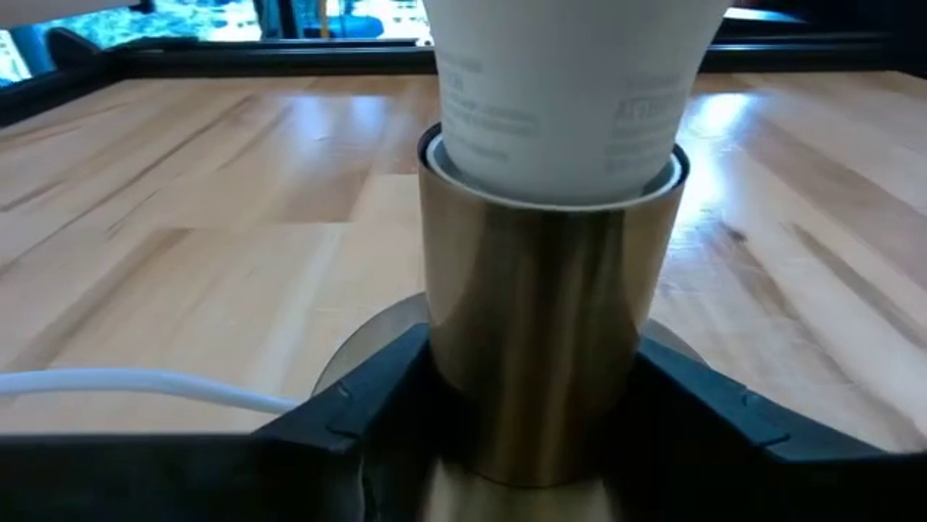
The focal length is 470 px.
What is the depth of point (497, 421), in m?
0.08
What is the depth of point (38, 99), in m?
0.39
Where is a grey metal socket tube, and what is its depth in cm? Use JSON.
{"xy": [542, 273], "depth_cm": 6.3}
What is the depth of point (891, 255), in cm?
19.9
